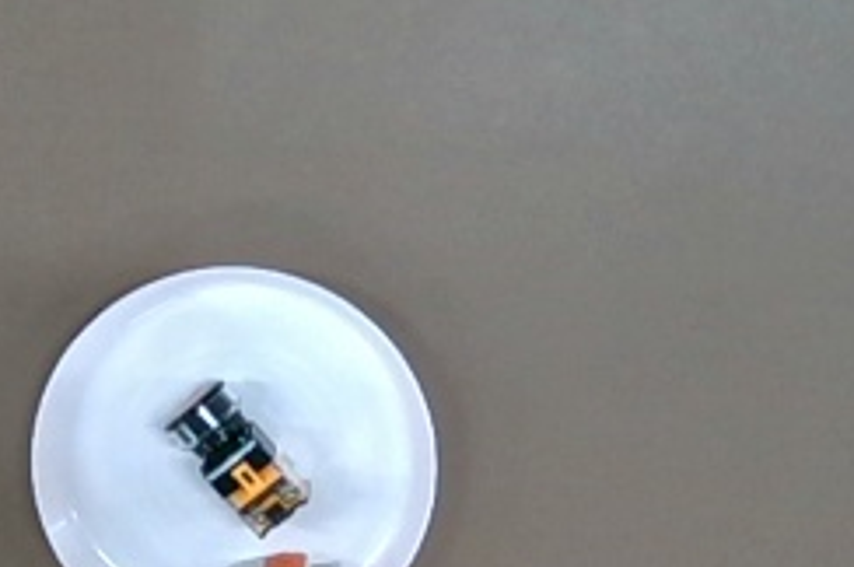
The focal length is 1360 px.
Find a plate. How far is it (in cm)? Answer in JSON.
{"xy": [313, 372], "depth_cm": 61.9}
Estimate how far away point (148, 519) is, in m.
0.634
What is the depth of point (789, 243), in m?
0.607
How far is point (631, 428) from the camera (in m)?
0.625
